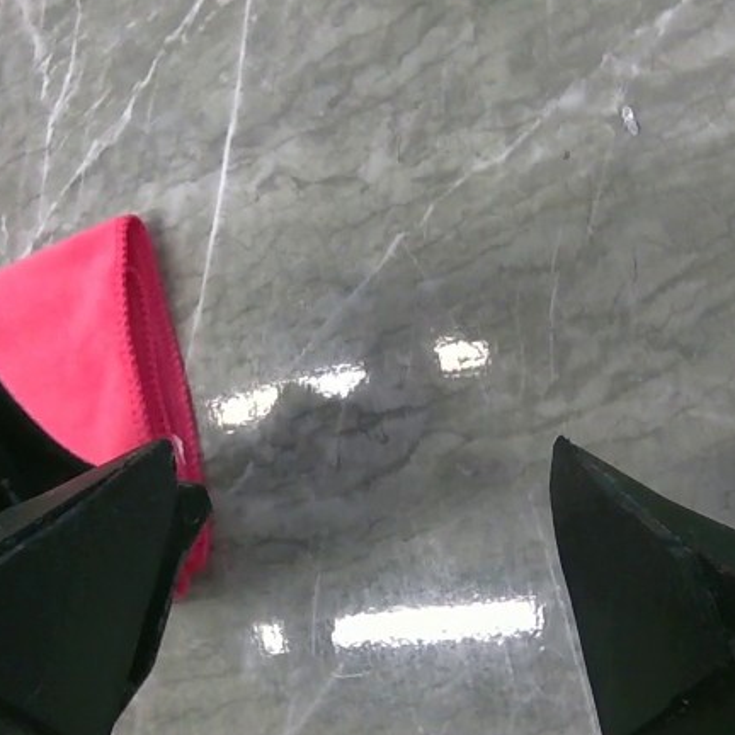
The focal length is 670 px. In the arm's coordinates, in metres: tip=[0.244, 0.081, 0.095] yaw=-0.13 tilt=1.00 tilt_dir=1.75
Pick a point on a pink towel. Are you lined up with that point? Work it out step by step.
Pink towel: at (72, 325)
Where the gripper would land if it went straight down: (477, 444)
Error right in the picture ~ -0.170 m
Error up in the picture ~ 0.046 m
Picture right, in the arm's axes = (cos(yaw), sin(yaw)) = (cos(-0.13), sin(-0.13)) = (0.992, -0.130)
Picture up, in the arm's axes = (-sin(yaw), cos(yaw)) = (0.130, 0.992)
Move = error right * picture right + error up * picture up = -0.170 * (0.992, -0.130) + 0.046 * (0.130, 0.992) = (-0.163, 0.068) m
Goal = tip + move = (0.244, 0.081) + (-0.163, 0.068) = (0.081, 0.149) m
Distance to move = sqrt((-0.163)**2 + 0.068**2) = 0.177 m
Lined up (within 0.02 m)? 0.177 >= 0.02, so no
